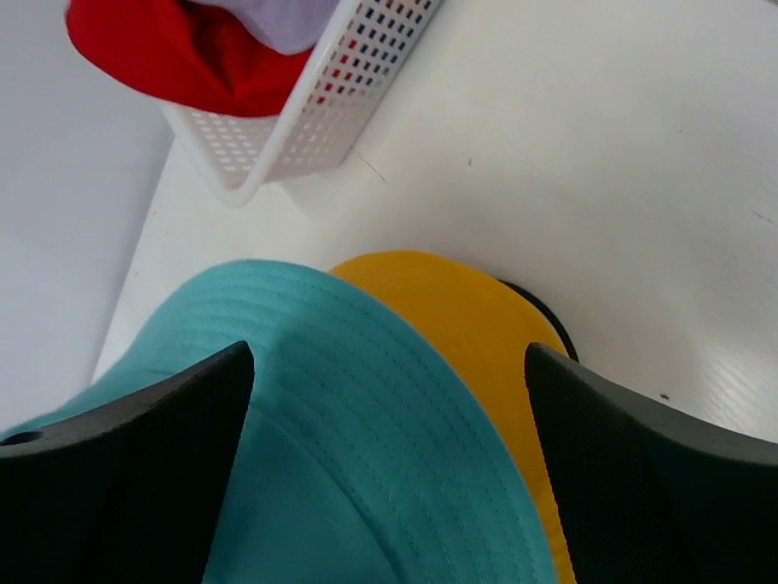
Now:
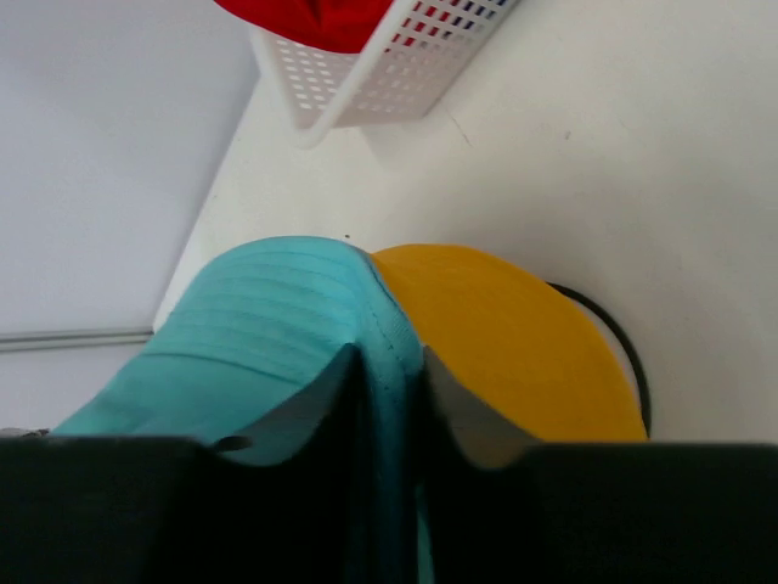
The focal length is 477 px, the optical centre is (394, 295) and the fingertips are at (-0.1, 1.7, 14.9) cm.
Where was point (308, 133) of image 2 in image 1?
[238, 192]
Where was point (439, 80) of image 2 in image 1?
[350, 131]
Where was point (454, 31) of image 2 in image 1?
[357, 87]
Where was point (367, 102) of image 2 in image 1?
[290, 157]
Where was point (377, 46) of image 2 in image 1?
[295, 107]
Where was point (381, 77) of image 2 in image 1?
[299, 133]
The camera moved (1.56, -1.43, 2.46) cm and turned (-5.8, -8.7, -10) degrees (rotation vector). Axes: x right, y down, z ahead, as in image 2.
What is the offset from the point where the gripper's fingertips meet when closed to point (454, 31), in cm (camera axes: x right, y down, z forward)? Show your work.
In image 1: (357, 87)
Lens distortion: small
With the camera's turn undone = (357, 87) rotated by (5.8, 8.7, 10) degrees = (472, 28)
Parallax in x = 472 − 454 = 18 px
Pixels from centre = 472 − 394 = 78 px
Depth = (focal length × move right − pixels from centre × move ahead) ÷ parallax = (477 × 1.56 − 78 × 2.46) ÷ 18 = (744.12 − 191.88) ÷ 18 = 552.24 ÷ 18 = 30.7 cm
Right of the camera ≈ 3.9 cm
Down from the camera ≈ -17.2 cm
From the fingertips = (right, down, depth) − fingertips = (3.9, -17.2, 30.7) − (-0.1, 1.7, 14.9) = (4.0, -18.9, 15.8) cm
Between the fingers? no
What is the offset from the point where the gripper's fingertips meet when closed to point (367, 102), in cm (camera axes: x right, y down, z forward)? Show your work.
In image 1: (290, 157)
Lens distortion: small
With the camera's turn undone = (290, 157) rotated by (5.8, 8.7, 10) degrees = (391, 96)
Parallax in x = 391 − 367 = 24 px
Pixels from centre = 391 − 394 = -3 px
Depth = (focal length × move right − pixels from centre × move ahead) ÷ parallax = (477 × 1.56 − (-3) × 2.46) ÷ 24 = (744.12 − (-7.38)) ÷ 24 = 751.5 ÷ 24 = 31.3 cm
Right of the camera = (x − centre x) × depth ÷ focal length = (367 − 394) × 31.3 ÷ 477 = -1.8 cm
Down from the camera = (y − centre y) × depth ÷ focal length = (102 − 295) × 31.3 ÷ 477 = -12.7 cm
From the fingertips = (right, down, depth) − fingertips = (-1.8, -12.7, 31.3) − (-0.1, 1.7, 14.9) = (-1.7, -14.4, 16.4) cm
Between the fingers? no
